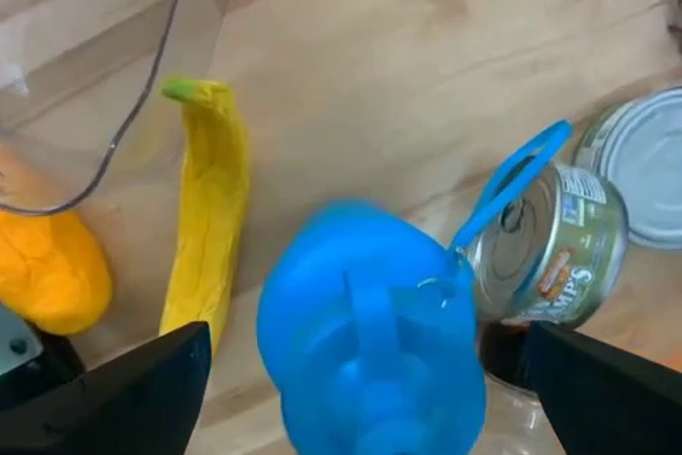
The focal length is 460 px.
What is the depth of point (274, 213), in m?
0.27
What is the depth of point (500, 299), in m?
0.23
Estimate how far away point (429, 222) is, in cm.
27.4
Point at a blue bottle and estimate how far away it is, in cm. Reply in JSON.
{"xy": [368, 316], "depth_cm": 9.5}
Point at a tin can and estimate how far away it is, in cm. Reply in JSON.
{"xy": [547, 252], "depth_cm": 19.3}
